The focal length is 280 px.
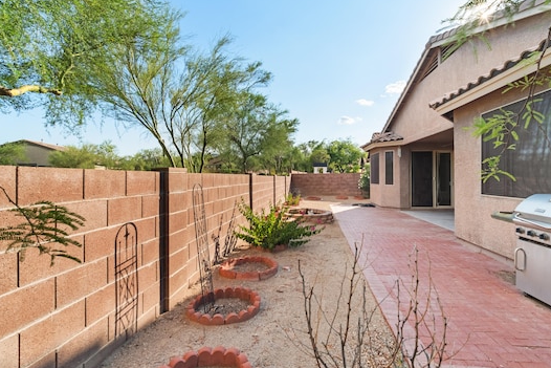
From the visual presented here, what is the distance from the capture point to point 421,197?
1217cm

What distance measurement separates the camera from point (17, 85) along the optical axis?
5946 mm

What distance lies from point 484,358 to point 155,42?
8.49 meters

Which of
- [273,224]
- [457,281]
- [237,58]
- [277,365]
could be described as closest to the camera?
[277,365]

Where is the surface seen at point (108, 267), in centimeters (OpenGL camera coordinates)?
(-152, -77, -268)

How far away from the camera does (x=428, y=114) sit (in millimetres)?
10004

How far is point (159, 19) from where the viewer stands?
6.67 meters

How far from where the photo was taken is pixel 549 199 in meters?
3.31

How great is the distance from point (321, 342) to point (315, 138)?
44530mm

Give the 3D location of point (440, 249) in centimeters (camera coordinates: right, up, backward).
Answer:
(371, -145, -586)

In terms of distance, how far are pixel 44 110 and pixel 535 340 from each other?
9951 millimetres

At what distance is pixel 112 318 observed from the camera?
2.73m

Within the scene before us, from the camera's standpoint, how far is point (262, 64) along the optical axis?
43.7 feet

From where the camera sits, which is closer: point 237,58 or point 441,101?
point 441,101

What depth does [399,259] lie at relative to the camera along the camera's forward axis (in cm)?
529

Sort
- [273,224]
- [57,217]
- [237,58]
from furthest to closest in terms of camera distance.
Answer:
[237,58] > [273,224] > [57,217]

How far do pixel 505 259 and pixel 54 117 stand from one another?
10767 millimetres

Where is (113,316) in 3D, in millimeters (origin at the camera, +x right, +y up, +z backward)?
(-1505, -1244, -2746)

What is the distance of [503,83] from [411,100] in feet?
28.3

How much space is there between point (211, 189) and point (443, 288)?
413cm

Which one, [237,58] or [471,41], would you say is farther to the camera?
[237,58]

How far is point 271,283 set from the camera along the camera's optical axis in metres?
4.38

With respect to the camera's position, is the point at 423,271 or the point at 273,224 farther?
the point at 273,224
